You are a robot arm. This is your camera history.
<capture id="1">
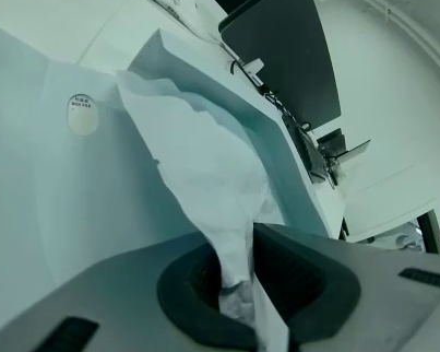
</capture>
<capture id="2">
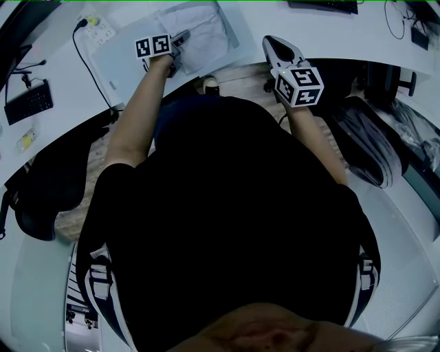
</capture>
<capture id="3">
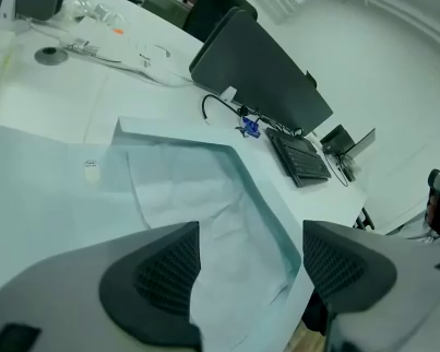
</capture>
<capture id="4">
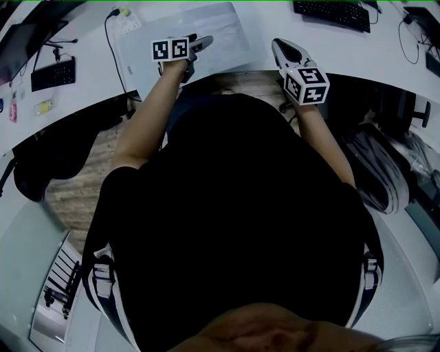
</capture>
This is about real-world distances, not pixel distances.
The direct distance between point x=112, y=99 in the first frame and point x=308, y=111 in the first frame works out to 0.79 m.
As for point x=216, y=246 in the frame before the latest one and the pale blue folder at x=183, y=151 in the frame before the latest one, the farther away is the pale blue folder at x=183, y=151 in the frame before the latest one.
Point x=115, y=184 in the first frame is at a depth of 0.10 m.
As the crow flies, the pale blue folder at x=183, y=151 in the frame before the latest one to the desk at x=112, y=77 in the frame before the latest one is 0.22 m.
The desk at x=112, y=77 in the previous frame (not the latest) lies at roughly 0.28 m from the camera.
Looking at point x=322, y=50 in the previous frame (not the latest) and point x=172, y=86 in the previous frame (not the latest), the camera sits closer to point x=172, y=86 in the previous frame (not the latest).
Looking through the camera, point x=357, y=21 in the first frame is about 1.42 m away.
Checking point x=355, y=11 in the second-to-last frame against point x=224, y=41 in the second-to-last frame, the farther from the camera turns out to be point x=355, y=11 in the second-to-last frame.
